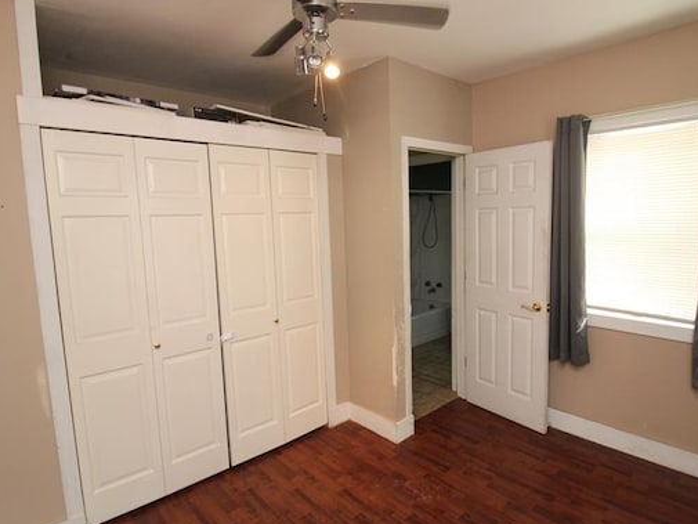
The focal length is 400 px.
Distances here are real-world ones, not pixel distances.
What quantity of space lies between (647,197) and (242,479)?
121 inches

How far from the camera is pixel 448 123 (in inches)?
120

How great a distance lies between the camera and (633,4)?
1.98 m

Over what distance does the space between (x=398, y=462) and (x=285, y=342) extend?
43.5 inches

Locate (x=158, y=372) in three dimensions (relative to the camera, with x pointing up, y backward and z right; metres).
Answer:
(-0.63, -2.34, -1.07)

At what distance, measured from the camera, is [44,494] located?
2006 mm

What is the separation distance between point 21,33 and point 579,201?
3.12 meters

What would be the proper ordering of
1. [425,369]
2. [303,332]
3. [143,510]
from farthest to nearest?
[425,369] > [303,332] > [143,510]

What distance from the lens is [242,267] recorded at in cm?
263

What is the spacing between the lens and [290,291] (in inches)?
113

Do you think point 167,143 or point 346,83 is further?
point 346,83

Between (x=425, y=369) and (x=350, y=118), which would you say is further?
(x=425, y=369)

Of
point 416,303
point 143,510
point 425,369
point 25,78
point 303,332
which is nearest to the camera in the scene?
point 25,78

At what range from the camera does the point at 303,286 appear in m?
2.93

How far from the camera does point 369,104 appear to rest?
280 centimetres

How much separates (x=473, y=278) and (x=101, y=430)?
2645 mm

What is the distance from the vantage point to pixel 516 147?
112 inches

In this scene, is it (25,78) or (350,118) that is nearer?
(25,78)

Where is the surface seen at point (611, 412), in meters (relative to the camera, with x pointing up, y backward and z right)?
(-1.02, -2.60, 1.78)

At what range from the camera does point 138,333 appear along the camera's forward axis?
89.2 inches

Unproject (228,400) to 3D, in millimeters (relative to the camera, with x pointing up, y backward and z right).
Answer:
(-886, -2605, -761)

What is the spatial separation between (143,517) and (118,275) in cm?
133

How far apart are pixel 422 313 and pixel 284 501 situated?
338cm
